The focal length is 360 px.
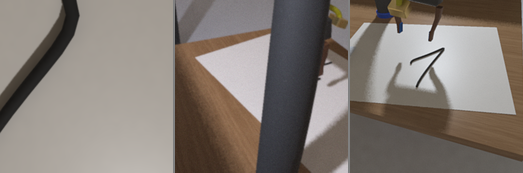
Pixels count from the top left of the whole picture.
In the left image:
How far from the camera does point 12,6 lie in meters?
0.17

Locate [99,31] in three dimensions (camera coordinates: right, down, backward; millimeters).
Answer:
(7, -27, -176)

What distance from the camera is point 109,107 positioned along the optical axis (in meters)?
0.19

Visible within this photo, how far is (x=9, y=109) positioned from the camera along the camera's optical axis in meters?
0.18

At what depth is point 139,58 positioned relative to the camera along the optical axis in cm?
18.2

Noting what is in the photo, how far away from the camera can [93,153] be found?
0.642 feet

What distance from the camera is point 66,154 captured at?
19.4cm

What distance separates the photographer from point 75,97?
18.5 cm

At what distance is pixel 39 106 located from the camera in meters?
0.18

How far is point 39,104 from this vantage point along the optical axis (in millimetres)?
184
